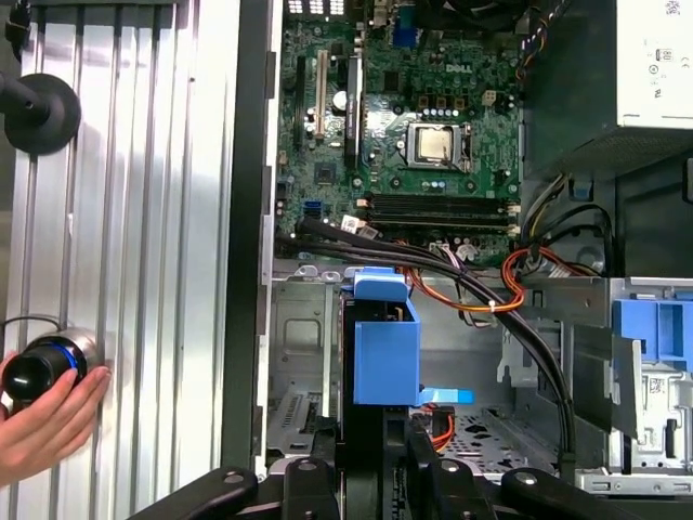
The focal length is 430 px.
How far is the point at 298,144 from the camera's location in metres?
0.424

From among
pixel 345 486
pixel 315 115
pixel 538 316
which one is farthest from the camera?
pixel 315 115

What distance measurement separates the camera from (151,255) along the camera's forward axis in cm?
43.7

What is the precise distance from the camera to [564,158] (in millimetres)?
371

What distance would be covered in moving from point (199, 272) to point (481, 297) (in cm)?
27.5

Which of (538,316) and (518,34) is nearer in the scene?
(538,316)

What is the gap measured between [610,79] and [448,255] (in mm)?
178

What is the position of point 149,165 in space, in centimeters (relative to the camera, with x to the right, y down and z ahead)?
(-20.4, -10.4, 44.1)

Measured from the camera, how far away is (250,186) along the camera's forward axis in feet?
0.879

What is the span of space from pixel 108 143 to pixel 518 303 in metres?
0.427

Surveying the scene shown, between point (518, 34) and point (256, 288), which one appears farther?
point (518, 34)

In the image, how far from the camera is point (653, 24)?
0.295 meters

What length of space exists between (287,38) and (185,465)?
1.454 ft

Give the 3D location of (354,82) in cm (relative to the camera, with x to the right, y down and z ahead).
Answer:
(0.6, -15.4, 36.0)

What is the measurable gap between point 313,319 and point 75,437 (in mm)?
251

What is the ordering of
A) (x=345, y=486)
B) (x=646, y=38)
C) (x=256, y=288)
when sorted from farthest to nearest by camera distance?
(x=646, y=38) > (x=256, y=288) > (x=345, y=486)

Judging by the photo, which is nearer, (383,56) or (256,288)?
(256,288)

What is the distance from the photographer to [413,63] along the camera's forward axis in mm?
433

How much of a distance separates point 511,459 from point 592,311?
0.412 feet

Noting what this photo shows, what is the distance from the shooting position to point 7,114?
0.404 meters

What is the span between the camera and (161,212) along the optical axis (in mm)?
440

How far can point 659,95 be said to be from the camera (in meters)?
0.292

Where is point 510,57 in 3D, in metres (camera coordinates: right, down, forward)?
(0.168, -0.213, 0.435)
